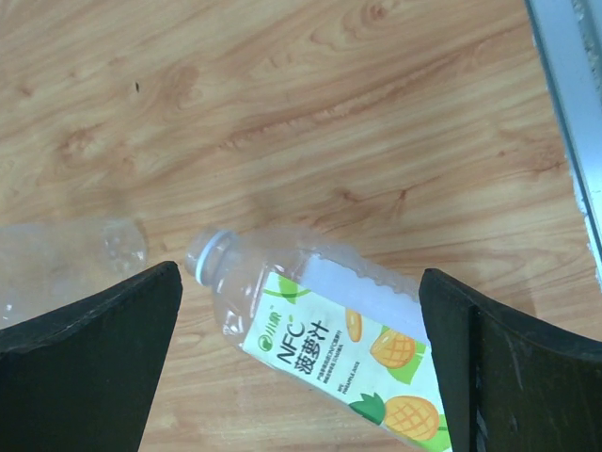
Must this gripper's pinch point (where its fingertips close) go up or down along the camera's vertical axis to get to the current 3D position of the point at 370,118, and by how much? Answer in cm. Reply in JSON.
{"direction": "up", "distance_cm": 9.1}

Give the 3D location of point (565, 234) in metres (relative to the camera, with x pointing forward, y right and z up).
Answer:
(0.245, 0.166, -0.006)

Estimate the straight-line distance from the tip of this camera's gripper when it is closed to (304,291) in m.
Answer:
0.071

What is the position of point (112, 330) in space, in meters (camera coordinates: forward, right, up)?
(0.102, -0.047, -0.026)

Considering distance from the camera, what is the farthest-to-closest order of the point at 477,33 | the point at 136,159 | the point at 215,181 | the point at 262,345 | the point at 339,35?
the point at 136,159
the point at 215,181
the point at 339,35
the point at 477,33
the point at 262,345

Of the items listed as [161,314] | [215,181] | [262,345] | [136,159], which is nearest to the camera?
[161,314]

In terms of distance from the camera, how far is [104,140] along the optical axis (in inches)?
13.70

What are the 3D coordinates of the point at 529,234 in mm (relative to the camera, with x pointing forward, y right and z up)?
(252, 146, -6)

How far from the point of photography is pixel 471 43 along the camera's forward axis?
251 mm

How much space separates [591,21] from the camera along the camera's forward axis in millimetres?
251

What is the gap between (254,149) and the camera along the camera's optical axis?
30.5cm

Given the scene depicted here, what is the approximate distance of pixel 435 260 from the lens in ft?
0.894

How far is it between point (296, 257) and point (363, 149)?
10.0cm

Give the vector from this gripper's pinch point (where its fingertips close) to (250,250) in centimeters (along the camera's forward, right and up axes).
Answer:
(9.2, -2.9, 0.2)

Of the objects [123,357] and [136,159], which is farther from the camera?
[136,159]

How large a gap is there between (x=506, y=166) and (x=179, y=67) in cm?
25.1

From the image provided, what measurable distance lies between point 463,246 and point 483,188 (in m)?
0.040

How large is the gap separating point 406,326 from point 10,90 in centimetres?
40.2

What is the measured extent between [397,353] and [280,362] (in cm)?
6.5

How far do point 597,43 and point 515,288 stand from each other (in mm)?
167

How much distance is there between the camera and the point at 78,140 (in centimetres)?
35.7

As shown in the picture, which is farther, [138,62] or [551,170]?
[138,62]

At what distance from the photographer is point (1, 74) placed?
14.83 inches

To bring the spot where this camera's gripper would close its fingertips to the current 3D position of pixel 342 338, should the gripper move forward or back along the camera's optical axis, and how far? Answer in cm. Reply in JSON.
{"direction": "forward", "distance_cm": 6.3}

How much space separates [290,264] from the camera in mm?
224

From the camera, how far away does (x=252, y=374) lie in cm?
32.8

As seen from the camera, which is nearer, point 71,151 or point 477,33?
point 477,33
